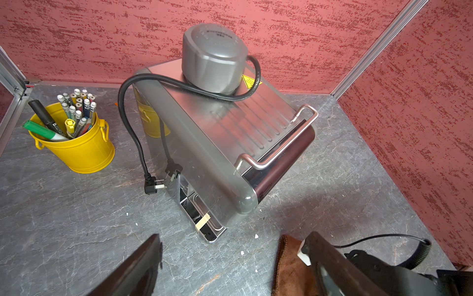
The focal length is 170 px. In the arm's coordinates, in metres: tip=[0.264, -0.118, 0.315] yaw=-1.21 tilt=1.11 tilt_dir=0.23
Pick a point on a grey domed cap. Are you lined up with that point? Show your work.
Grey domed cap: pixel (212, 58)
Where the gripper would land if lowered straight down: (195, 265)
Error right in the image ≈ -0.026 m (measured in the arm's xy plane; from this camera angle, the point appears right of the landing spot)
Error up in the image ≈ 0.151 m
Image right, in the arm's axes = (cos(yaw), sin(yaw)) = (cos(-1.21), sin(-1.21)) = (0.353, -0.936)
Image up, in the arm's axes = (-sin(yaw), cos(yaw)) = (0.936, 0.353)
Move = error right × image right + error up × image up = -0.026 × (0.353, -0.936) + 0.151 × (0.936, 0.353) = (0.132, 0.078) m
Goal = tip + move = (0.264, -0.118) + (0.132, 0.078) = (0.396, -0.040) m
Length of the move = √(0.132² + 0.078²) = 0.153 m
Lined up (within 0.02 m)? 0.153 ≥ 0.02, so no
